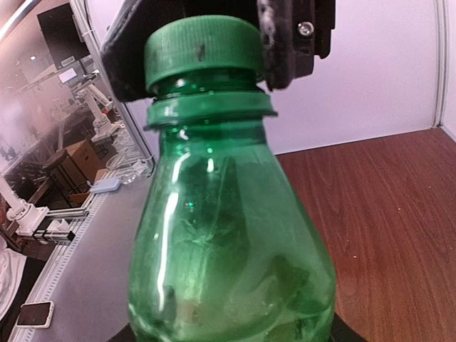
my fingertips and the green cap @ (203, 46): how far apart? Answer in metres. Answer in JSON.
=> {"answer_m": 0.093}
